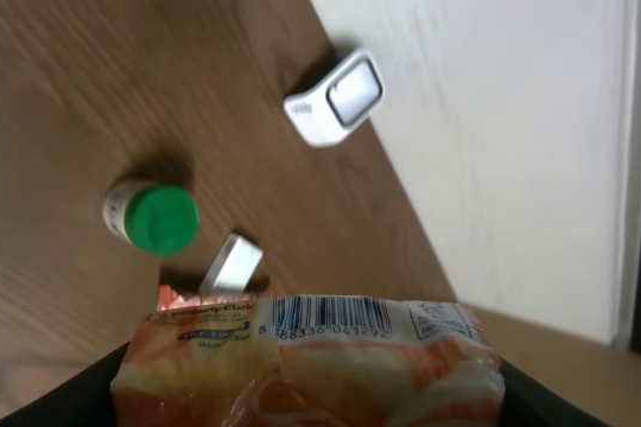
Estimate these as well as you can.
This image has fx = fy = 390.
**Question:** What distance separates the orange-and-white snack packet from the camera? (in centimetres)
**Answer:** 6.9 centimeters.

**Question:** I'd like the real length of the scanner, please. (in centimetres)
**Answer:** 13.9 centimeters.

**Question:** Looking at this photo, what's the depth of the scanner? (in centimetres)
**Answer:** 52.2 centimeters.

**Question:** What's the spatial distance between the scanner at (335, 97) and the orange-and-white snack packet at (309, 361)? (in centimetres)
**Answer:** 49.1 centimeters.

